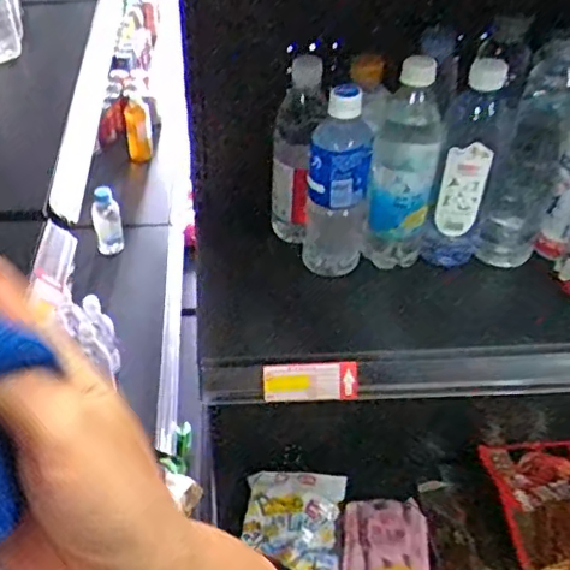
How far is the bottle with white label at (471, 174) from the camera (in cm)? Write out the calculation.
Opposite edges: (499, 57), (434, 265)
True size ~ 22.3 cm
Size in pixels = sqrt((499 - 434)**2 + (265 - 57)**2) = 218 px
Focal length ~ 690 px
Distance from the camera = focal length * true size / size in pixels = 690 * 22.3 / 218 = 70.6 cm
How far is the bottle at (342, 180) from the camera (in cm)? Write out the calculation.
Opposite edges: (348, 82), (327, 277)
True size ~ 21.4 cm
Size in pixels = sqrt((348 - 327)**2 + (277 - 82)**2) = 196 px
Distance from the camera = focal length * true size / size in pixels = 690 * 21.4 / 196 = 75.3 cm
